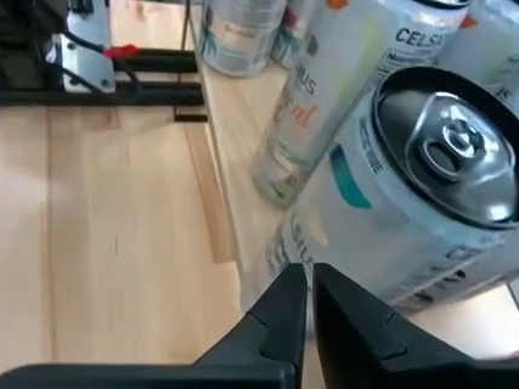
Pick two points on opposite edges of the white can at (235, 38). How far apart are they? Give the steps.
True span ≈ 5.4 cm
Edge pixels: (201, 38), (274, 38)
Apparent span = 274 - 201 = 73 px
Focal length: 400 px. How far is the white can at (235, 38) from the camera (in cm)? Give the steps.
Distance from the camera = focal length · true span / apparent span = 400 · 5.4 / 73 = 29.6 cm
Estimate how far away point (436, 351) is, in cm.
6.0
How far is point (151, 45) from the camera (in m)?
0.501
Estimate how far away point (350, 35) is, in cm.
15.7
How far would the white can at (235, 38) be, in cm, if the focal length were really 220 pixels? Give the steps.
Distance from the camera = focal length · true span / apparent span = 220 · 5.4 / 73 = 16.3 cm
